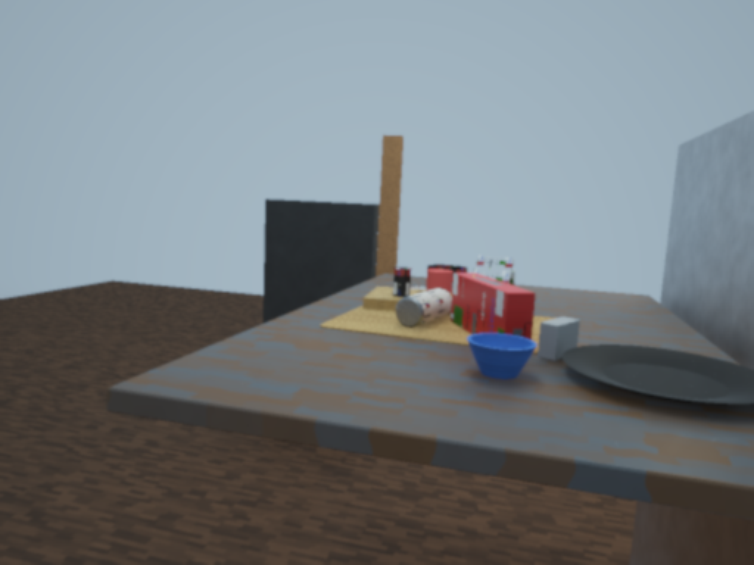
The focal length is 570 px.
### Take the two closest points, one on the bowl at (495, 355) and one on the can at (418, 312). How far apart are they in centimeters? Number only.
19.3

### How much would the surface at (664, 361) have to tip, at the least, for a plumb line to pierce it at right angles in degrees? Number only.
12

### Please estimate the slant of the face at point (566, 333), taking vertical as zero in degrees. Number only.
1

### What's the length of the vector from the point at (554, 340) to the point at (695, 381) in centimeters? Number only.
17.7

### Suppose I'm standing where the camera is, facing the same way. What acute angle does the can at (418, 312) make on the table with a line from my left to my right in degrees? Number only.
60

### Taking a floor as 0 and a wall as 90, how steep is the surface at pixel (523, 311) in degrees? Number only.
90

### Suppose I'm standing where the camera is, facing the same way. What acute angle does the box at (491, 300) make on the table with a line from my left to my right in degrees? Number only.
77

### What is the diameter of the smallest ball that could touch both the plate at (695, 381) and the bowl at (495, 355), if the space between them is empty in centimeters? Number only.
4.7

